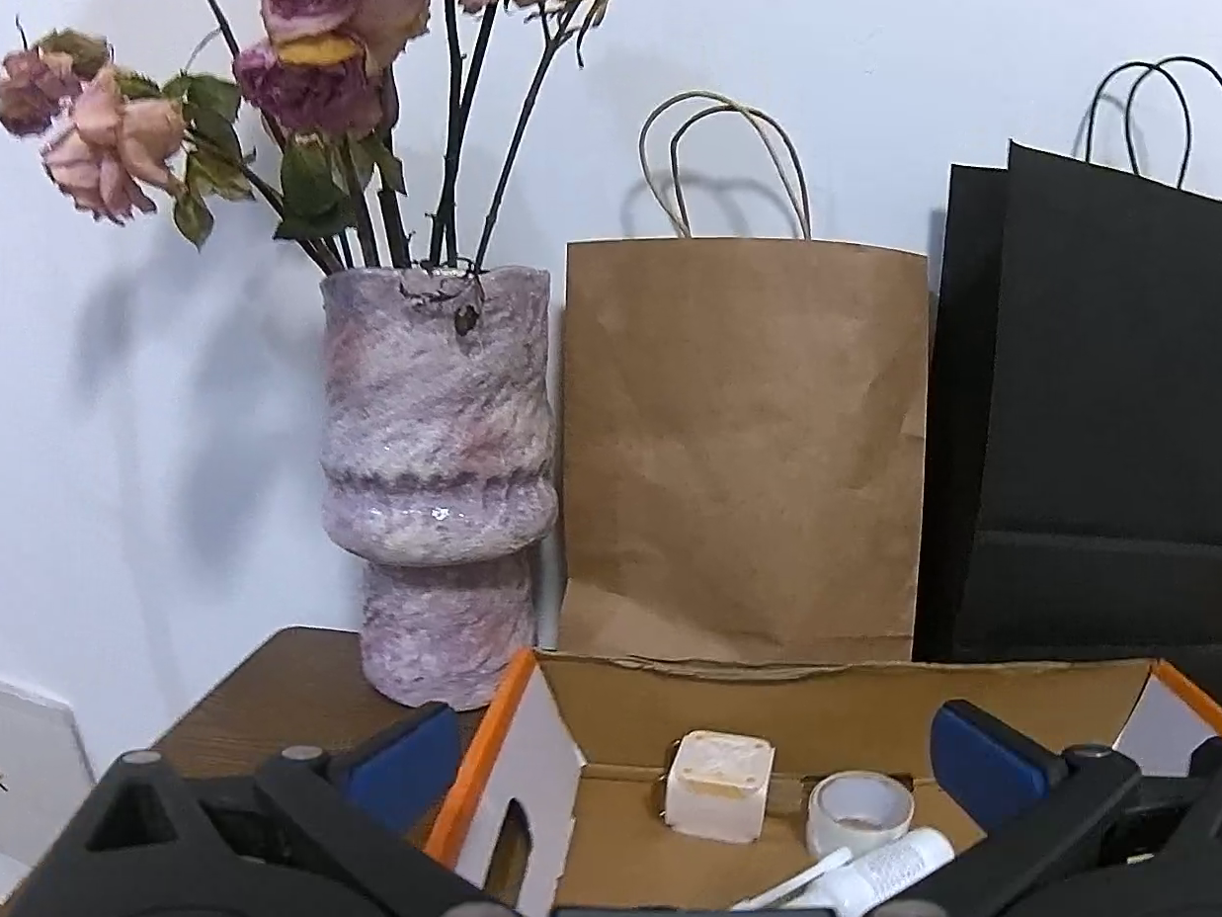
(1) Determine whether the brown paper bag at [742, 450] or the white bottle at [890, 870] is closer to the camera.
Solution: white bottle
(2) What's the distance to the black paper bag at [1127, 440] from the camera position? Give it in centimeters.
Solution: 34
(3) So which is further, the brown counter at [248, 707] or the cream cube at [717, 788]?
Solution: brown counter
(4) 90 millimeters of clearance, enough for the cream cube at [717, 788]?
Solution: Yes.
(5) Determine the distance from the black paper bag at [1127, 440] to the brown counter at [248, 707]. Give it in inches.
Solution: 20
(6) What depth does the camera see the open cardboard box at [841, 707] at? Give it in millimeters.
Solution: 336
